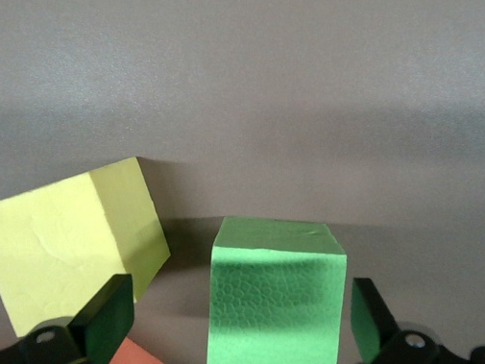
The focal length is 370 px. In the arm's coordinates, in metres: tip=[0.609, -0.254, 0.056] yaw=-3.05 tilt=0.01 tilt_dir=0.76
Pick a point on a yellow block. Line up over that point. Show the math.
Yellow block: at (55, 240)
Going straight down, the gripper lands at: (243, 293)
Offset right in the image ≈ -0.085 m
Offset up in the image ≈ 0.025 m
Image right, in the arm's axes = (cos(yaw), sin(yaw)) = (cos(-3.05), sin(-3.05)) = (-0.996, -0.091)
Image up, in the arm's axes = (-sin(yaw), cos(yaw)) = (0.091, -0.996)
Move = offset right × image right + offset up × image up = -0.085 × (-0.996, -0.091) + 0.025 × (0.091, -0.996) = (0.087, -0.017) m
Goal = tip + move = (0.609, -0.254) + (0.087, -0.017) = (0.696, -0.271) m
Distance to move = √(0.087² + (-0.017)²) = 0.089 m
Already lined up (within 0.02 m)? 0.089 ≥ 0.02, so no
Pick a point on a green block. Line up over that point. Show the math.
Green block: at (278, 271)
Going straight down, the gripper lands at: (243, 293)
Offset right in the image ≈ 0.016 m
Offset up in the image ≈ 0.010 m
Image right, in the arm's axes = (cos(yaw), sin(yaw)) = (cos(-3.05), sin(-3.05)) = (-0.996, -0.091)
Image up, in the arm's axes = (-sin(yaw), cos(yaw)) = (0.091, -0.996)
Move = offset right × image right + offset up × image up = 0.016 × (-0.996, -0.091) + 0.010 × (0.091, -0.996) = (-0.015, -0.011) m
Goal = tip + move = (0.609, -0.254) + (-0.015, -0.011) = (0.594, -0.265) m
Distance to move = √((-0.015)² + (-0.011)²) = 0.019 m
Already lined up (within 0.02 m)? 0.019 < 0.02, so yes
